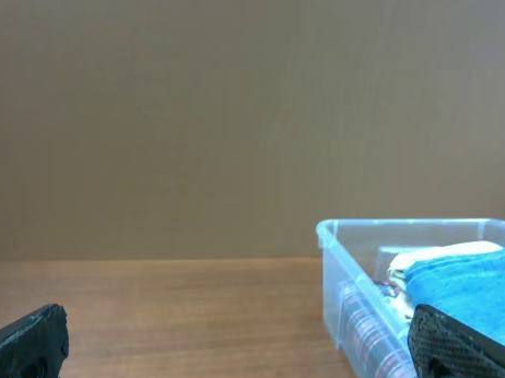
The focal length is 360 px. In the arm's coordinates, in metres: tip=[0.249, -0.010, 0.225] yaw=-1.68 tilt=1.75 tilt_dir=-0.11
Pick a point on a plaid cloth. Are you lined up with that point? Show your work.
Plaid cloth: at (375, 350)
Going straight down, the gripper lands: below the picture
Gap right in the picture ≈ 0.134 m
Gap up in the picture ≈ 0.202 m
Picture right, in the arm's axes = (cos(yaw), sin(yaw)) = (cos(-1.68), sin(-1.68)) = (-0.109, -0.994)
Picture up, in the arm's axes = (-sin(yaw), cos(yaw)) = (0.994, -0.109)
Move = gap right × picture right + gap up × picture up = 0.134 × (-0.109, -0.994) + 0.202 × (0.994, -0.109) = (0.186, -0.155) m
New position = tip + move = (0.249, -0.010) + (0.186, -0.155) = (0.435, -0.165) m
Length of the move = √(0.186² + (-0.155)²) = 0.242 m
Lined up (within 0.02 m)? 0.242 ≥ 0.02, so no
